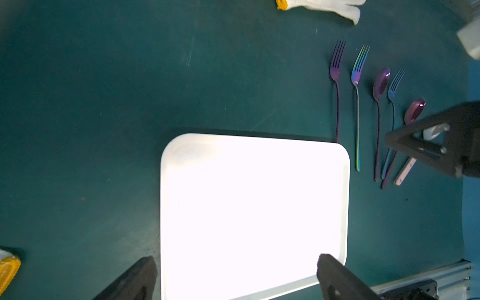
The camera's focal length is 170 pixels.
Question: How far must I push the gripper forward so the fingertips line up with the white plastic tray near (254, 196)?
A) 13.7 cm
B) 1.5 cm
C) 3.2 cm
D) 6.6 cm
Answer: A

Question: how to center the jaws on the purple fork near (340, 43)? left or right, up or down, how much
A) left: 18.2 cm, down: 12.8 cm
B) left: 18.2 cm, up: 12.8 cm
C) right: 18.2 cm, down: 12.8 cm
D) right: 18.2 cm, up: 12.8 cm
Answer: D

Question: how much do i slide the jaws over and up or down so they're lined up on the iridescent fork near (364, 51)
A) left: 23.5 cm, down: 11.7 cm
B) right: 23.5 cm, down: 11.7 cm
C) right: 23.5 cm, up: 11.7 cm
D) left: 23.5 cm, up: 11.7 cm
Answer: C

Question: Would you say the white glove near (347, 10) is less than 20 cm from the gripper's fingertips?
A) No
B) Yes
Answer: A

Question: Distance and direction, both horizontal and vertical, from the gripper's aim to the purple spoon near (380, 83)?
A) left: 27.5 cm, down: 6.7 cm
B) right: 27.5 cm, up: 6.7 cm
C) right: 27.5 cm, down: 6.7 cm
D) left: 27.5 cm, up: 6.7 cm
Answer: B

Question: Which side would I find the white plastic tray on relative to my fingers, left or right?
A) right
B) left
Answer: A

Question: The purple spoon near (380, 83): how far in front of the fingers, along the direction the hand points?
A) 28.7 cm
B) 51.0 cm
Answer: A

